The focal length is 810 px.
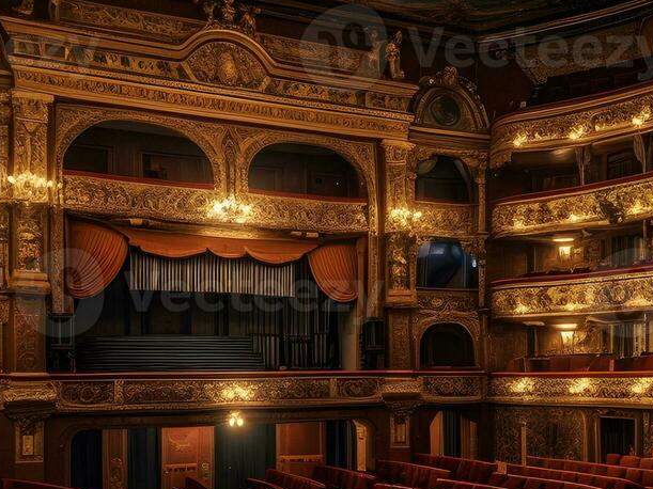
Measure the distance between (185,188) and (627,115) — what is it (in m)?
8.39

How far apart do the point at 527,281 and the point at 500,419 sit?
284 cm

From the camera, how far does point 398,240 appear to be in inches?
622

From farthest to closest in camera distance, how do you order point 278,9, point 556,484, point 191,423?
point 278,9
point 191,423
point 556,484

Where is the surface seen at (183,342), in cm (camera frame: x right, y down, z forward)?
(-271, 191, 1582)

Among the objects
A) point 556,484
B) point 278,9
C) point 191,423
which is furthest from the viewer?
point 278,9

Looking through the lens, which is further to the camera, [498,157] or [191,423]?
[498,157]

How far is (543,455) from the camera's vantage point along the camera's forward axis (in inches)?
590

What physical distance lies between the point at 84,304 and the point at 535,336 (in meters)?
9.04

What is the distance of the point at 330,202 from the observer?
1567cm

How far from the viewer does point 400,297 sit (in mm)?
15537

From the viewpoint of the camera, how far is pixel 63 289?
544 inches

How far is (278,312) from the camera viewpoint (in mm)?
16803

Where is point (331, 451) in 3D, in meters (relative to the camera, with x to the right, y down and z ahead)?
(0.13, 4.32, 16.58)

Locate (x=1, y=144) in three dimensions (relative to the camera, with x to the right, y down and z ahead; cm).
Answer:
(-512, -154, 1381)

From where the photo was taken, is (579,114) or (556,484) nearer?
(556,484)

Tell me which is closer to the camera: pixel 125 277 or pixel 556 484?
pixel 556 484

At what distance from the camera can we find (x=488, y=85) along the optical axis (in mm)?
17682

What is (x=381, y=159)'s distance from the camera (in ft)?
52.7

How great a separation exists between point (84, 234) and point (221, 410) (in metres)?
3.77

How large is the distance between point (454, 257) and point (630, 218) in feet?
13.7

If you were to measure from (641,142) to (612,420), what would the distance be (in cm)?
539

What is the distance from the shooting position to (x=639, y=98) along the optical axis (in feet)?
49.5
